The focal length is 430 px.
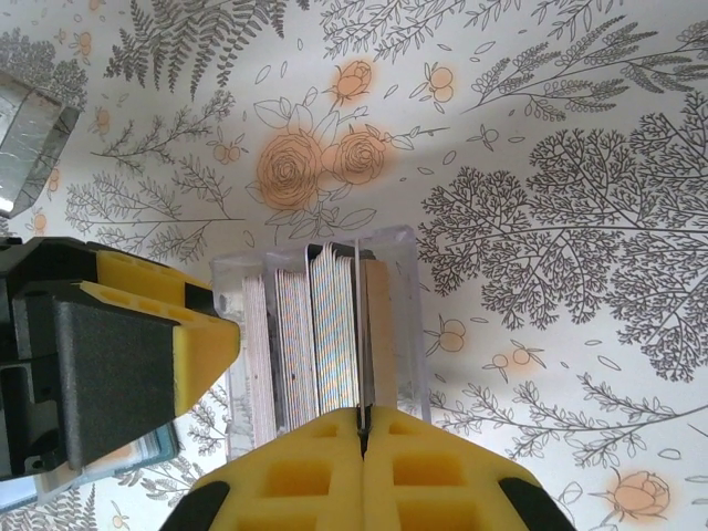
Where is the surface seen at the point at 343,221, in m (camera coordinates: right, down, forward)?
(-0.007, -0.022, 0.218)

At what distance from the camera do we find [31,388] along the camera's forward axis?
0.445 ft

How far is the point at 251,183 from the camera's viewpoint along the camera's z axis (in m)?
0.240

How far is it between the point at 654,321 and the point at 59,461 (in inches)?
8.76

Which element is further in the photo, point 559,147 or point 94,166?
point 94,166

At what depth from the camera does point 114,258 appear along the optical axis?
19.7 cm

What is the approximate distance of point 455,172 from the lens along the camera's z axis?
197 millimetres

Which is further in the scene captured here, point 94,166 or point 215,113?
point 94,166

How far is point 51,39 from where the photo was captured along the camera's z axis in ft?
1.016

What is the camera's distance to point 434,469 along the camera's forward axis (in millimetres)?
71

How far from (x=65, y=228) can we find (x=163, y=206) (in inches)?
3.73

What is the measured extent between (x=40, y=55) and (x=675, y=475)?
0.452m

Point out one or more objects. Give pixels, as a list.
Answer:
- rack [401,321]

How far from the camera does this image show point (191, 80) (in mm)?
258

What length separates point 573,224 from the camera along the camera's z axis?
178 mm

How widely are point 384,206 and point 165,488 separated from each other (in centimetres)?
22.1

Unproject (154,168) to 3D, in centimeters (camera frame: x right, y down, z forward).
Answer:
(-12.8, -6.1, 27.0)

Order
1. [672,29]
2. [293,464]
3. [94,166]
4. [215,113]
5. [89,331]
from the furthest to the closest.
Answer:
1. [94,166]
2. [215,113]
3. [672,29]
4. [89,331]
5. [293,464]
